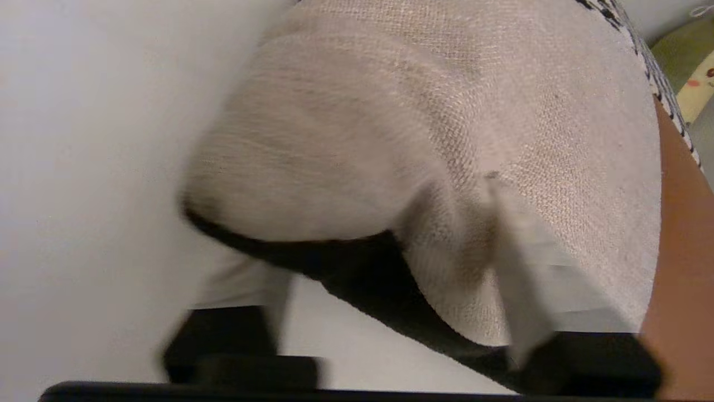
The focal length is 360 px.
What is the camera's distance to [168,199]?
0.576 feet

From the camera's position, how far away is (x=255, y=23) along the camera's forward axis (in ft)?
0.797

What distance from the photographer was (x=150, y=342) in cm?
15.1

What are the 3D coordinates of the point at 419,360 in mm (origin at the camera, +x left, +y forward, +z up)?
(-38, 223, -95)

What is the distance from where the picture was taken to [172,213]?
0.572 ft

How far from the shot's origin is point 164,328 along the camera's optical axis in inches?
6.11

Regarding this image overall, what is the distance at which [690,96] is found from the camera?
18.48 inches

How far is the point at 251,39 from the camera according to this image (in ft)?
0.772

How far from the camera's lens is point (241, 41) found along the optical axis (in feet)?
0.762

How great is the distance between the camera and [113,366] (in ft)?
0.465
